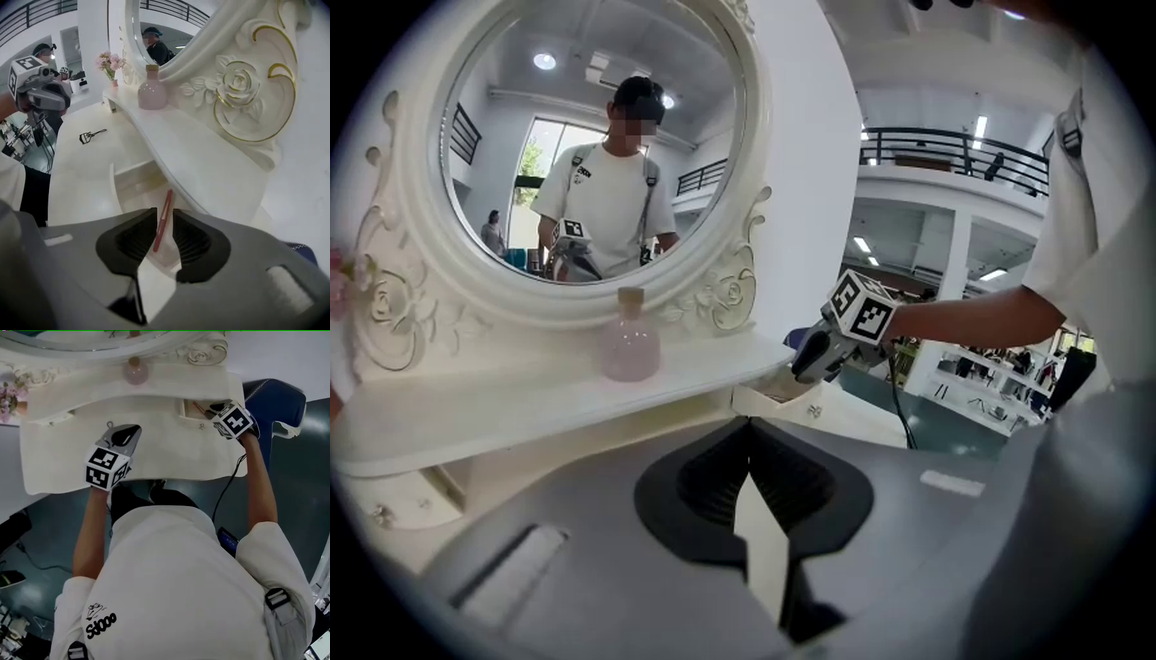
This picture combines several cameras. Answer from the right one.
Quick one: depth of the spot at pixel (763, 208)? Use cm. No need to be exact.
36 cm
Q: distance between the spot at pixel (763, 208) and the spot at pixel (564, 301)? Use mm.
374 mm
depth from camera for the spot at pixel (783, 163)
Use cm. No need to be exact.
37 cm
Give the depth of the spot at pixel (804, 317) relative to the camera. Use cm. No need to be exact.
79 cm
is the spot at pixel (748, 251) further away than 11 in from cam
yep
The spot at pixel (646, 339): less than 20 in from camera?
yep
